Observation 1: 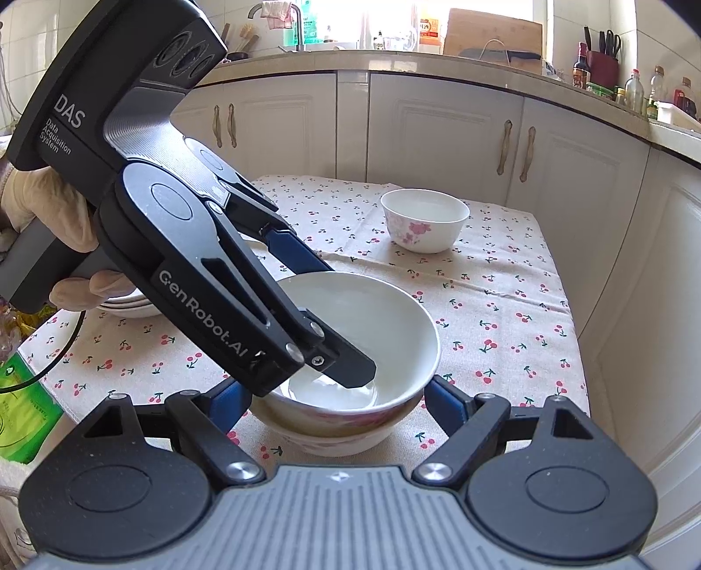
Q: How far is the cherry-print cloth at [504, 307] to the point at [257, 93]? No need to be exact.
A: That's roughly 87 centimeters.
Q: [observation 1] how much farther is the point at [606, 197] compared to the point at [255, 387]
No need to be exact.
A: by 51 centimeters
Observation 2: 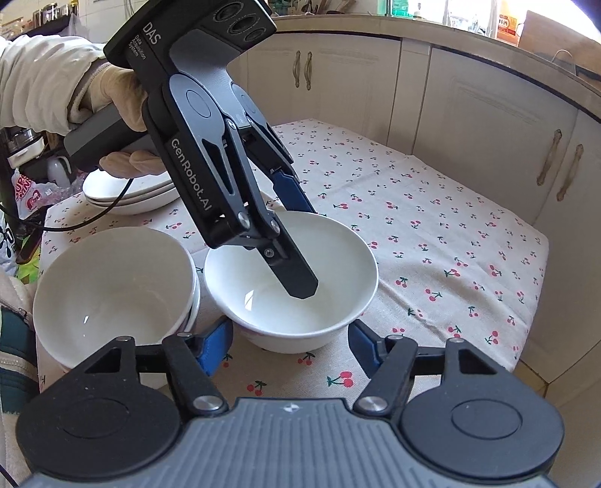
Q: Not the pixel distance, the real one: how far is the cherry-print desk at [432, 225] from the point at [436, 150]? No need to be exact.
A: The distance is about 45 centimeters.
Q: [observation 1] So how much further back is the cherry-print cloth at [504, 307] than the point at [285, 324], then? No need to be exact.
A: 19 centimeters farther.
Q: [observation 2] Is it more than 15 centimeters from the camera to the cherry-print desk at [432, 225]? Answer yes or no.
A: Yes
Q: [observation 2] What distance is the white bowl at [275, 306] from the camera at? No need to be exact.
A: Somewhere near 17 centimeters.
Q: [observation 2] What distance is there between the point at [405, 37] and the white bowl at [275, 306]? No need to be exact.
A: Approximately 69 centimeters.
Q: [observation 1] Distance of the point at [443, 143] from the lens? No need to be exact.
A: Somewhere near 71 centimeters.
